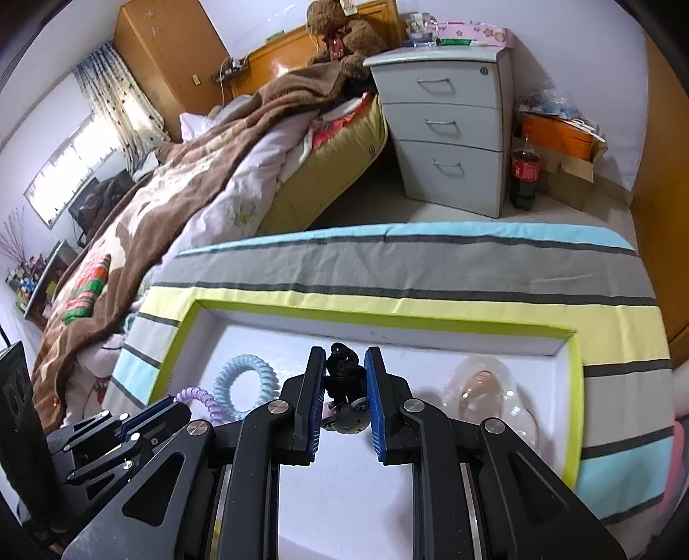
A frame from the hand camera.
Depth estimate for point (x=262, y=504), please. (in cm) 4.1 cm
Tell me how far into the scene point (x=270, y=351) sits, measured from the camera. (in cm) 18.7 cm
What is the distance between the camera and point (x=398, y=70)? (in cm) 55.5 cm
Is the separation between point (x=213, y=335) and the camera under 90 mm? no
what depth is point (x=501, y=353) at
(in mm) 132 mm
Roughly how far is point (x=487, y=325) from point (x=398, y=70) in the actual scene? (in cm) 78.6 cm
